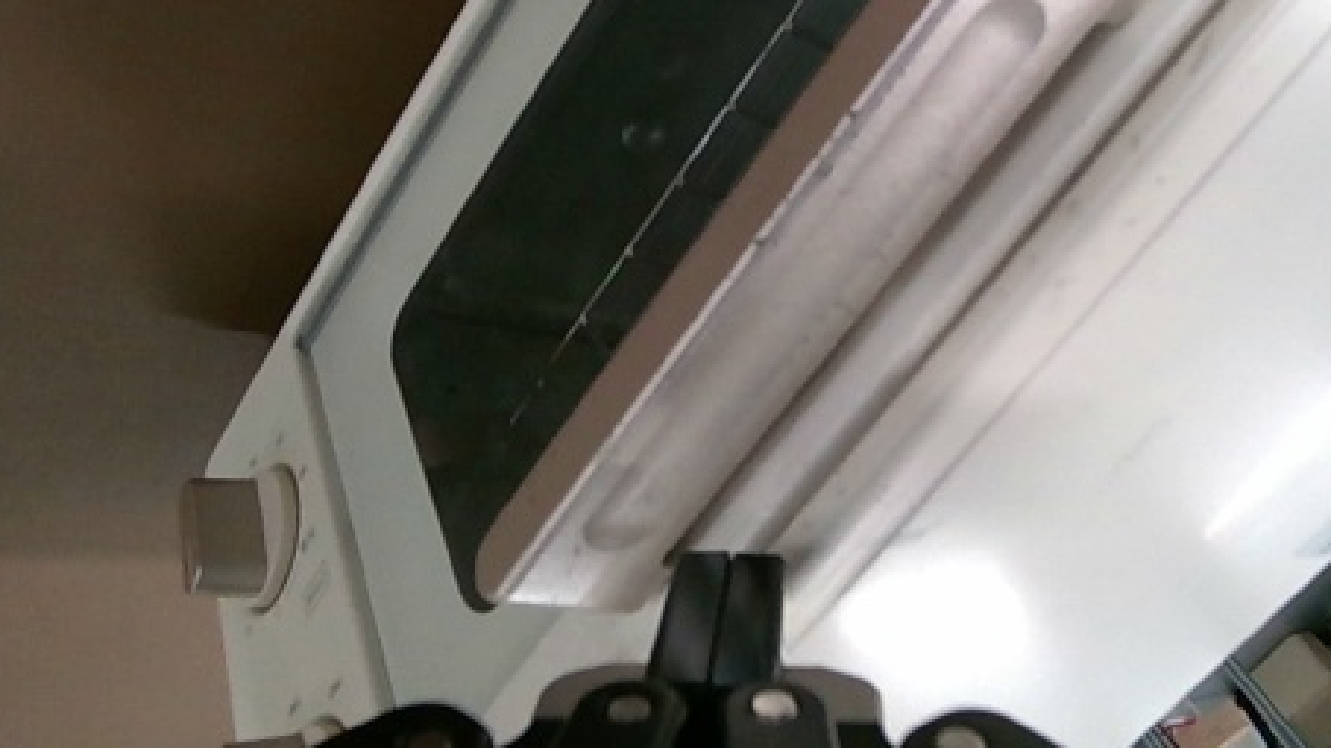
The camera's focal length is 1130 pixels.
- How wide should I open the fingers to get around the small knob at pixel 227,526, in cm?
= 2.9
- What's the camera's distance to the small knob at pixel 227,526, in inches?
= 11.2
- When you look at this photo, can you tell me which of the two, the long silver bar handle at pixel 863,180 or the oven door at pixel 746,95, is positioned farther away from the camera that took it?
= oven door
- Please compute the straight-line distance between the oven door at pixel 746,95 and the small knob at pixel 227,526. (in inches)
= 6.8
